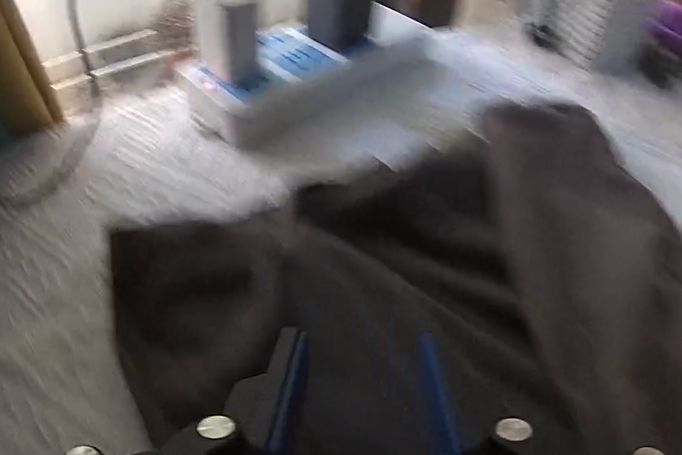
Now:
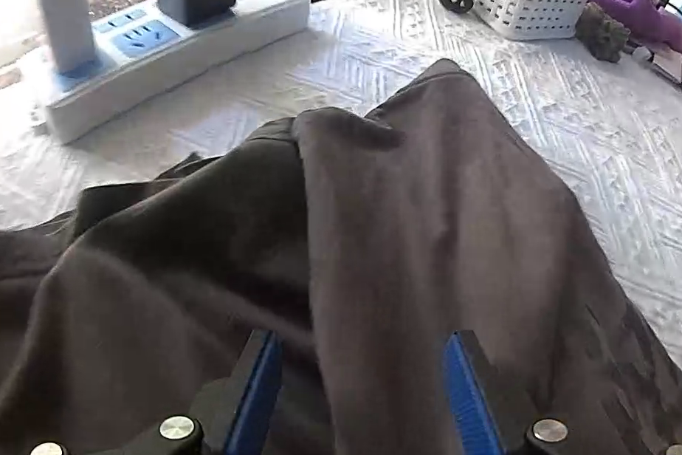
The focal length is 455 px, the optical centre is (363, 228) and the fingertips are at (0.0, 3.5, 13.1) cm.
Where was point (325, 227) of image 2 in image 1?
[521, 220]
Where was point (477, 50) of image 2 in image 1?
[566, 82]
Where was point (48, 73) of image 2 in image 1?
[218, 84]
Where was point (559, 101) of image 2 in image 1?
[635, 125]
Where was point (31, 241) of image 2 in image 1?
[242, 229]
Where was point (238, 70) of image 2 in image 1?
[377, 91]
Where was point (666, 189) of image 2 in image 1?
out of view
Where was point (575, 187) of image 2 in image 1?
[658, 198]
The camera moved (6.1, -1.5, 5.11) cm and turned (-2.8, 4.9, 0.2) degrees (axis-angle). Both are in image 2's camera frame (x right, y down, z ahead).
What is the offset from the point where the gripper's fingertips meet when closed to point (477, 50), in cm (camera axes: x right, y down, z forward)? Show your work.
In image 1: (566, 82)
Lens distortion: too large to triangulate
Depth ≈ 31.4 cm
Right of the camera ≈ 8.5 cm
Down from the camera ≈ -13.3 cm
Offset = (right, down, depth) − fingertips = (8.5, -13.3, 31.4) − (0.0, 3.5, 13.1) = (8.5, -16.8, 18.3) cm
Would closing now pinch that exact spot? no
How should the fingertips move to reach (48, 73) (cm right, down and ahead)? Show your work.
In image 1: (218, 84)
Lens distortion: too large to triangulate
Depth ≈ 19.4 cm
Right of the camera ≈ -17.3 cm
Down from the camera ≈ -8.5 cm
Offset = (right, down, depth) − fingertips = (-17.3, -8.5, 19.4) − (0.0, 3.5, 13.1) = (-17.3, -12.0, 6.3) cm
Would closing now pinch that exact spot? no
